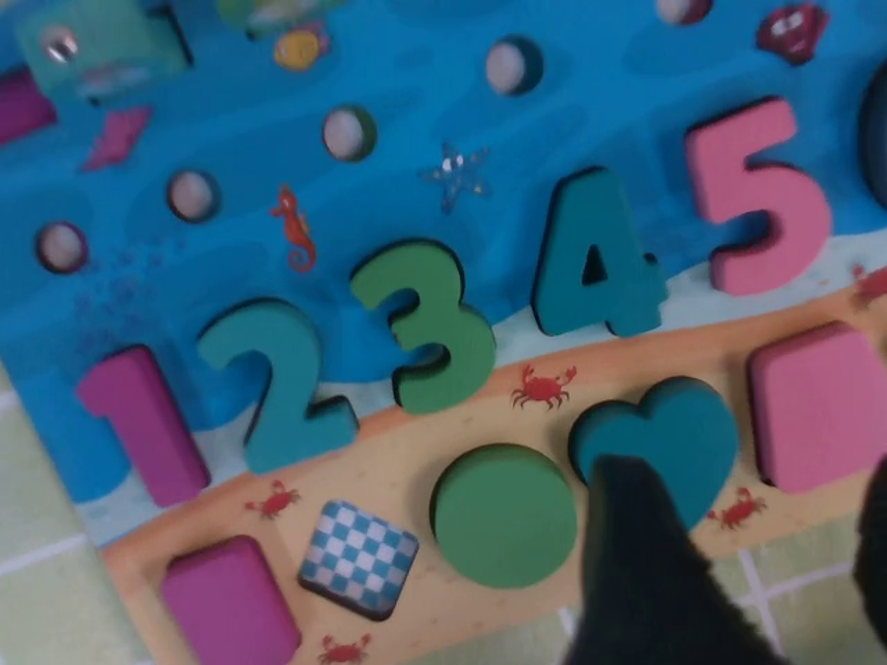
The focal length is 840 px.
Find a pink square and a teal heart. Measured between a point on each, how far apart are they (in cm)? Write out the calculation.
Pink square: at (818, 402), depth ≈ 19.1 cm
Teal heart: at (679, 430), depth ≈ 18.9 cm
Gap in the image plane ≈ 3.2 cm
Depth gap = 19.1 - 18.9 = 0.2 cm
Total distance = sqrt(gap in the image plane^2 + depth gap^2) = sqrt(3.2^2 + 0.2^2) = 3.2 cm
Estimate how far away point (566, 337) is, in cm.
19.0
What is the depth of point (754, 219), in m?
0.184
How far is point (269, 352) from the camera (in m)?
0.183
